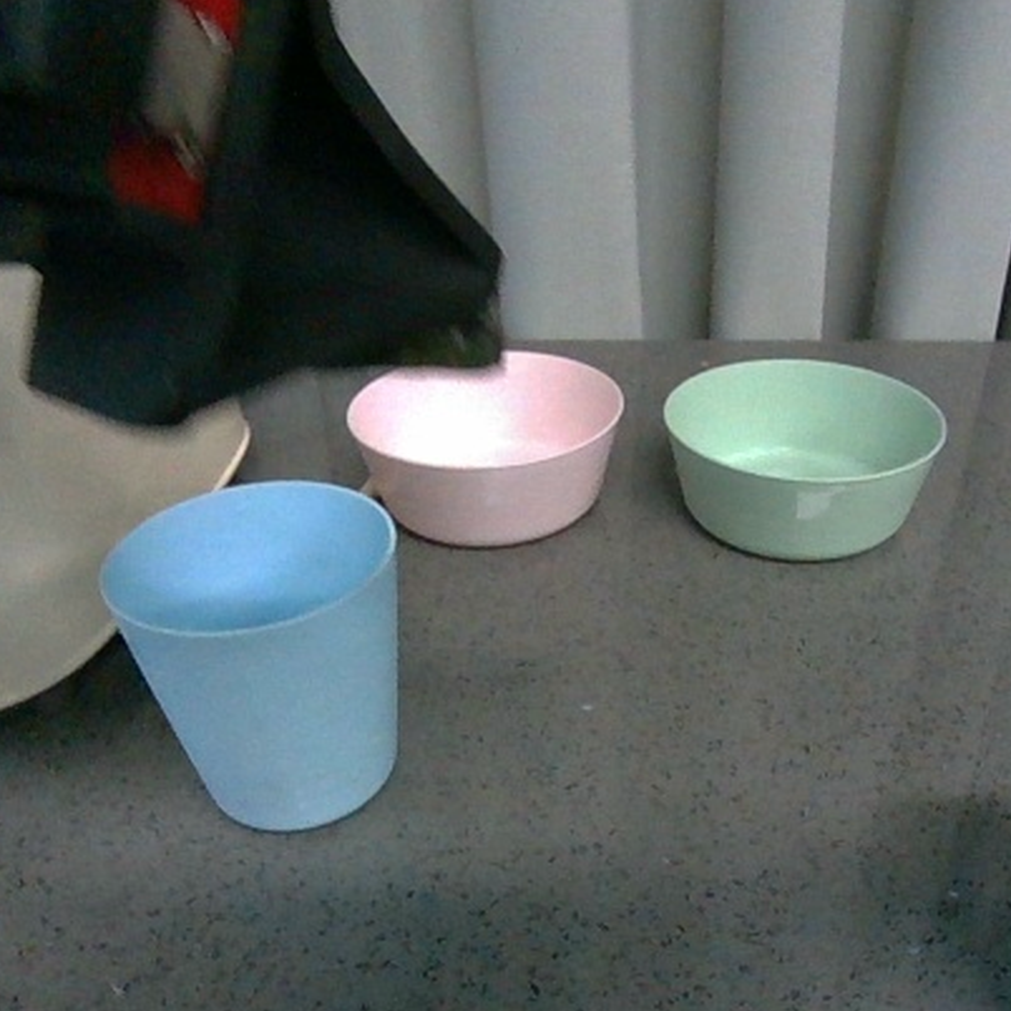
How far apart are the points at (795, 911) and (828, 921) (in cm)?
0.9
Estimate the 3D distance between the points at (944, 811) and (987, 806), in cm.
1.4
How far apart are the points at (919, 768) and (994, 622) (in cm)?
9.2
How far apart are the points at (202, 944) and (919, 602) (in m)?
0.278
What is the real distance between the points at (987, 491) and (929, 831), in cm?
22.5
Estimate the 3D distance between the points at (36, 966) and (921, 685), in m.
0.283
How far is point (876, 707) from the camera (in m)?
0.340
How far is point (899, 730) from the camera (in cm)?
32.7
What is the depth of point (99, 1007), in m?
0.246
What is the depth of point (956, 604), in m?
0.390
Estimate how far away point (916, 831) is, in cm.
29.4
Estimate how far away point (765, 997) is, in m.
0.247
